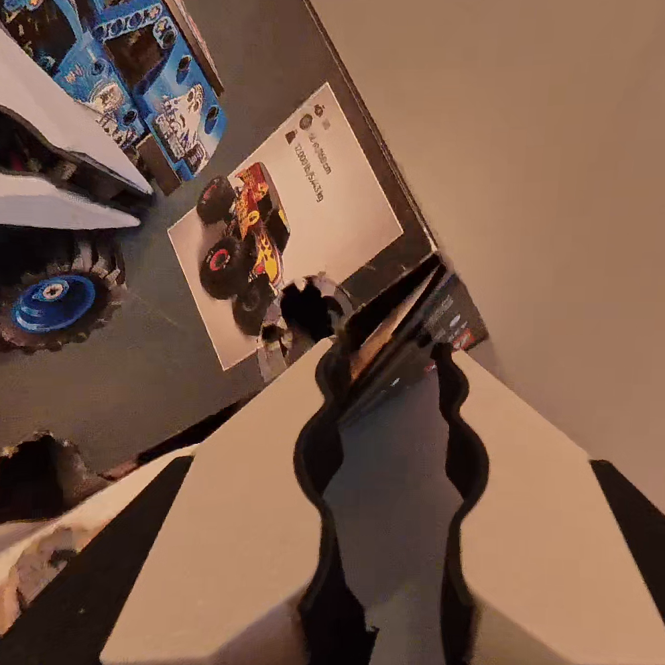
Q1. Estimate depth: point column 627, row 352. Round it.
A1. Approximately 17 cm.

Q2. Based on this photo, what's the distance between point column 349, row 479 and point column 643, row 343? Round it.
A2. Approximately 11 cm.

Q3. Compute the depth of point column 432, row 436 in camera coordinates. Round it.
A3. Approximately 19 cm.

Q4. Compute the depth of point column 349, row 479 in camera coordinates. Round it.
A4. Approximately 19 cm.

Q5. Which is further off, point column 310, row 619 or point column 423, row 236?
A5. Point column 423, row 236.

